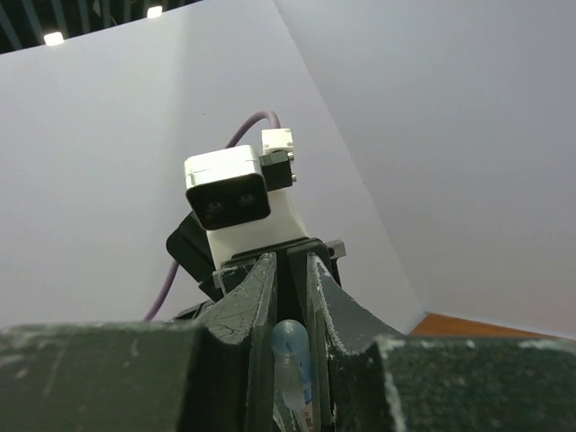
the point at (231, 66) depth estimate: 74.2 cm
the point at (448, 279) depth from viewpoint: 84.2 cm
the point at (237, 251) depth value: 18.7 cm
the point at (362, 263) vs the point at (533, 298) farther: the point at (362, 263)
